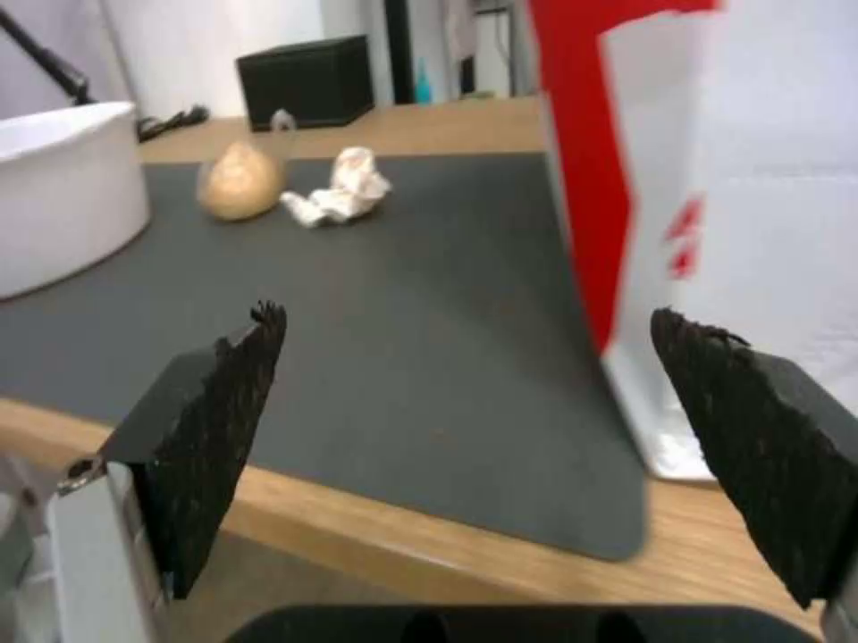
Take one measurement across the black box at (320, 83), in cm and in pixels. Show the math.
Real size ≈ 22.1 cm
Opposite edges: (244, 93), (370, 78)
Size in pixels = √((370 - 244)² + (93 - 78)²) = 127 px
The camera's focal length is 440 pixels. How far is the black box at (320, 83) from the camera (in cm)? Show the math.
Depth = focal length × real size / size in pixels = 440 × 22.1 / 127 = 76.6 cm
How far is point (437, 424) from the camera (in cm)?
21.6
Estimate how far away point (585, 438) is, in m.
0.199
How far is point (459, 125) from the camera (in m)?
0.603
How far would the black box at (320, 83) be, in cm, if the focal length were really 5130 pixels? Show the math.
Depth = focal length × real size / size in pixels = 5130 × 22.1 / 127 = 892.7 cm
